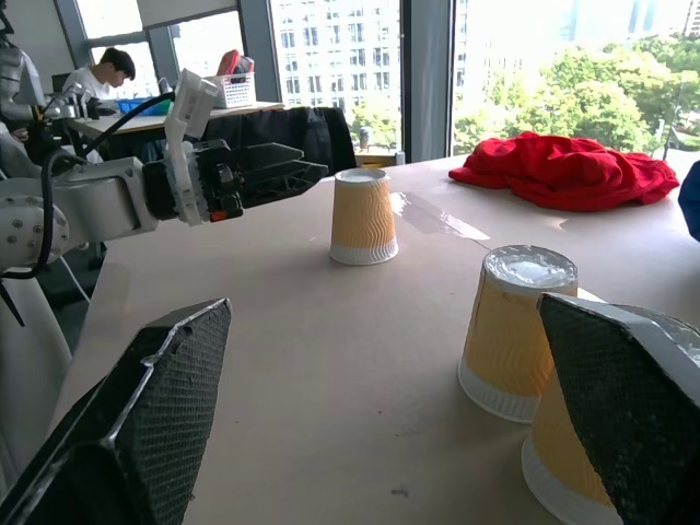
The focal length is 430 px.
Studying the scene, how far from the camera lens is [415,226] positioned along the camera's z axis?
52.6 centimetres

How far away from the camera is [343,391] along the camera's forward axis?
28.5cm

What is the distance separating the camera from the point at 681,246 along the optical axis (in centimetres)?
42.8

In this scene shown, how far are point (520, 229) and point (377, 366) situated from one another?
28.7 cm

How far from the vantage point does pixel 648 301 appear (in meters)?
0.34

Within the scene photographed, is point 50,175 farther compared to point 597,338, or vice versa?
point 50,175

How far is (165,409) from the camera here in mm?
69

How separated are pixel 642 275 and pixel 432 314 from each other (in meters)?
0.20

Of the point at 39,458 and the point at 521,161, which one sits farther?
the point at 521,161

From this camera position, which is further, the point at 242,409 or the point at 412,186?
the point at 412,186

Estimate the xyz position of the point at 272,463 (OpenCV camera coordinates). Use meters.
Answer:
(-0.039, 0.109, 0.237)

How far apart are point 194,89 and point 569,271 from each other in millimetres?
265

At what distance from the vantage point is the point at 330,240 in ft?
1.51

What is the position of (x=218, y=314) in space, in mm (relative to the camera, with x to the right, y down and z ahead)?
(-27, 11, 95)

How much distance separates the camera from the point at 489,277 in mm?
244

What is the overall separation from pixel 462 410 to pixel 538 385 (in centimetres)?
4.7

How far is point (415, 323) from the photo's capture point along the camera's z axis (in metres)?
0.35

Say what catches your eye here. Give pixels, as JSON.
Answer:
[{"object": "seated person", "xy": [96, 74]}]
